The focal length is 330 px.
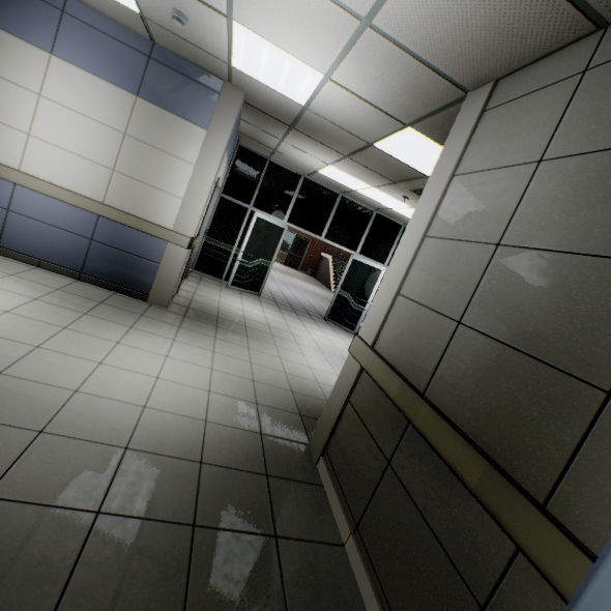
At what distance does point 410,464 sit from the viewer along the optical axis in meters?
1.93

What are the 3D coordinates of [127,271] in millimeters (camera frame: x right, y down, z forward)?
(-2572, -491, 4799)

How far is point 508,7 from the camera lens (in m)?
1.76

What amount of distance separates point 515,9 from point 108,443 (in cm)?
352

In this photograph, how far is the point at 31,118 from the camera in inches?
161

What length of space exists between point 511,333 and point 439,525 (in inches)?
39.0

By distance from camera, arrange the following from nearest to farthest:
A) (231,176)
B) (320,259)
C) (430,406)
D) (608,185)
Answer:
1. (608,185)
2. (430,406)
3. (231,176)
4. (320,259)

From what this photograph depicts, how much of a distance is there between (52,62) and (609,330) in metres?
5.91

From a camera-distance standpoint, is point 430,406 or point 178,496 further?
point 178,496

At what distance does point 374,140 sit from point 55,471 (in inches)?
179

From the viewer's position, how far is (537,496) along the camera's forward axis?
1280 millimetres

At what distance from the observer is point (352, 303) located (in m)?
8.98

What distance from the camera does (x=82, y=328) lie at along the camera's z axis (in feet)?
11.3

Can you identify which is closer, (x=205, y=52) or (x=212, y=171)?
(x=205, y=52)

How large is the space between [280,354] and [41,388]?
312 cm

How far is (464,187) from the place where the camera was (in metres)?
2.31

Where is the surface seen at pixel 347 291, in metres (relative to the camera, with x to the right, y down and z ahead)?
(1.15, -0.39, 9.05)

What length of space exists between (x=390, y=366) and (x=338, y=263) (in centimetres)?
1783

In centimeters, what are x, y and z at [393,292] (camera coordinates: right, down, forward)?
(70, -11, 265)

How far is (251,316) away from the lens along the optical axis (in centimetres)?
656

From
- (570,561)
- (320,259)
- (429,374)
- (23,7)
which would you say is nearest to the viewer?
(570,561)

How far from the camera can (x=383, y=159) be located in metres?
4.86

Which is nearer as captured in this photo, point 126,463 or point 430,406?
point 430,406
